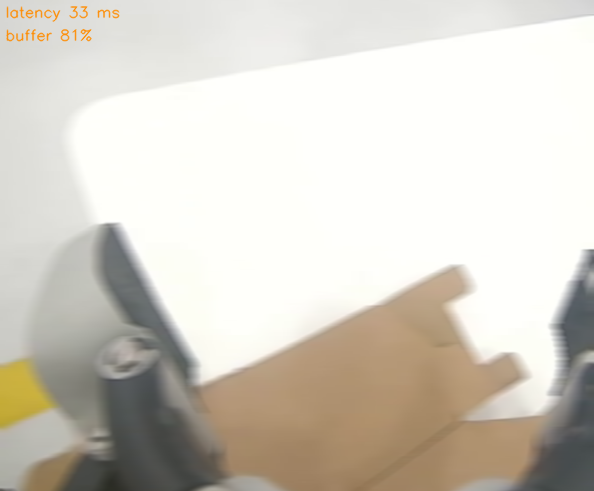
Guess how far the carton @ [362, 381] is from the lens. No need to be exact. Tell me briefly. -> Close to 8 inches.
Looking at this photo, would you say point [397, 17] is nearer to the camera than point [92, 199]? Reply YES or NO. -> NO.
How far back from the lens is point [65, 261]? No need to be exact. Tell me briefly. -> Roughly 4 inches.
